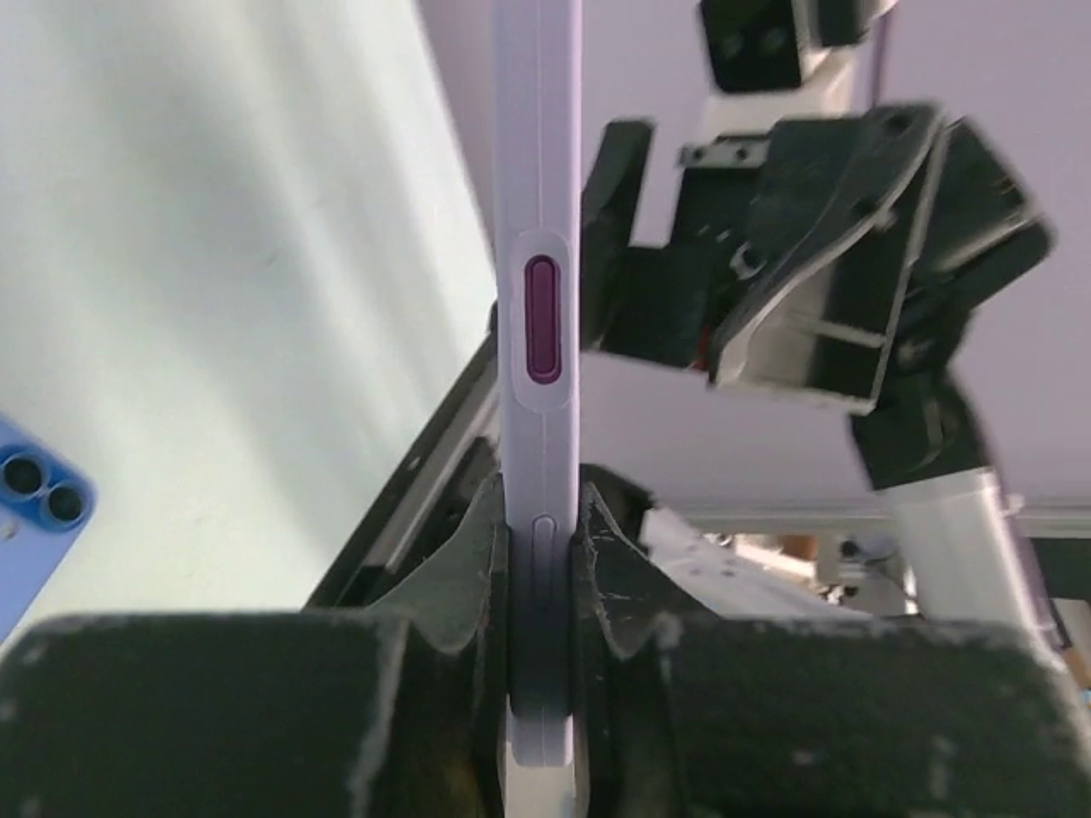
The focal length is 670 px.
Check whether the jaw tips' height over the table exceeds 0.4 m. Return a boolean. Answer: false
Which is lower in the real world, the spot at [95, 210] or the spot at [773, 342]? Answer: the spot at [95, 210]
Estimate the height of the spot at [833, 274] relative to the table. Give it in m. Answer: about 0.27 m
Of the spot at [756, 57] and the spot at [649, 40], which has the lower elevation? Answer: the spot at [649, 40]
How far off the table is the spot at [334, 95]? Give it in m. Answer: about 0.00 m
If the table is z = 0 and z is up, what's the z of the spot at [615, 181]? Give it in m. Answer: about 0.20 m
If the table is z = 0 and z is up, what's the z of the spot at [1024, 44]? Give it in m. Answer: about 0.44 m
